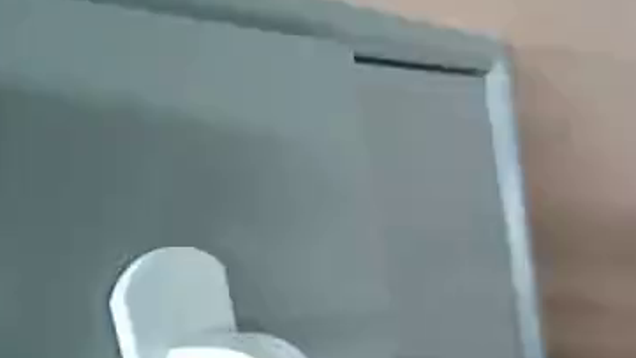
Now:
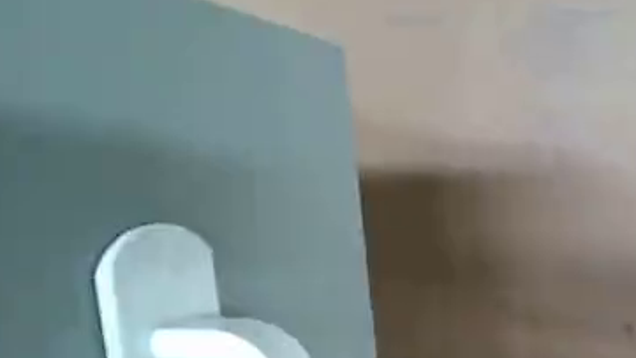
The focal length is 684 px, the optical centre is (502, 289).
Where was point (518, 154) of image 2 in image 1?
out of view
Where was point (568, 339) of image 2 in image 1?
out of view
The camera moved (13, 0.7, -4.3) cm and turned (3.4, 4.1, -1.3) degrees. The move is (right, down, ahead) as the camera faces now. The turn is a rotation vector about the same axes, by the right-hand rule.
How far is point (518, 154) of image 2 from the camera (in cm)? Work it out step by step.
Match in image 1: out of view, so can't triangulate
Estimated depth ~ 37.0 cm
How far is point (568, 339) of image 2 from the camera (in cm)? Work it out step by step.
Match in image 1: out of view, so can't triangulate
Estimated depth ~ 37.8 cm
